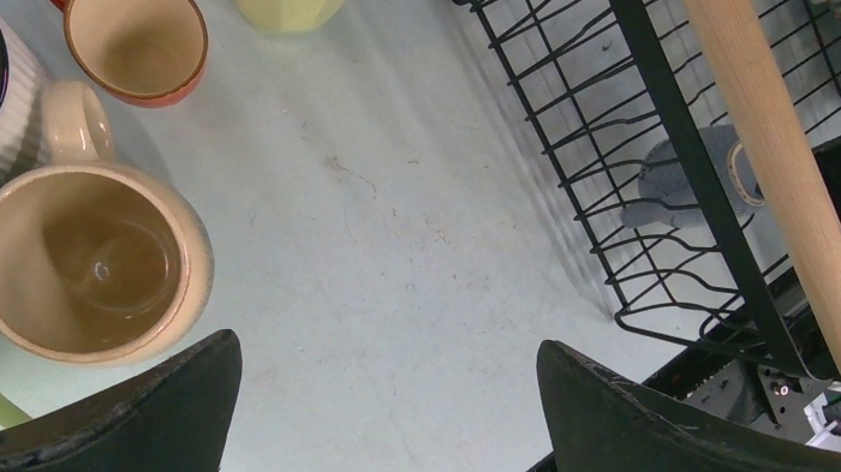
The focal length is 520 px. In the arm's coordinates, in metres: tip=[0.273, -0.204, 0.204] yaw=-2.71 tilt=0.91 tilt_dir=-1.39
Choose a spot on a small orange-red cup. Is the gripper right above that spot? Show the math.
Small orange-red cup: at (136, 39)
Going straight down, the gripper lands at: (300, 314)
Offset right in the image ~ -0.094 m
Offset up in the image ~ 0.159 m
Image right, in the arm's axes = (cos(yaw), sin(yaw)) = (cos(-2.71), sin(-2.71)) = (-0.908, -0.418)
Image up, in the arm's axes = (-sin(yaw), cos(yaw)) = (0.418, -0.908)
Move = offset right * image right + offset up * image up = -0.094 * (-0.908, -0.418) + 0.159 * (0.418, -0.908) = (0.152, -0.105) m
Goal = tip + move = (0.273, -0.204) + (0.152, -0.105) = (0.425, -0.309) m
Length of the move = sqrt(0.152**2 + (-0.105)**2) = 0.185 m
Lined up (within 0.02 m)? 0.185 >= 0.02, so no
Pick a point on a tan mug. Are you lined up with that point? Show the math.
Tan mug: at (90, 252)
Going straight down, the gripper lands at: (300, 314)
Offset right in the image ~ -0.120 m
Offset up in the image ~ 0.039 m
Image right, in the arm's axes = (cos(yaw), sin(yaw)) = (cos(-2.71), sin(-2.71)) = (-0.908, -0.418)
Image up, in the arm's axes = (-sin(yaw), cos(yaw)) = (0.418, -0.908)
Move = offset right * image right + offset up * image up = -0.120 * (-0.908, -0.418) + 0.039 * (0.418, -0.908) = (0.125, 0.015) m
Goal = tip + move = (0.273, -0.204) + (0.125, 0.015) = (0.398, -0.189) m
Length of the move = sqrt(0.125**2 + 0.015**2) = 0.126 m
Lined up (within 0.02 m)? 0.126 >= 0.02, so no
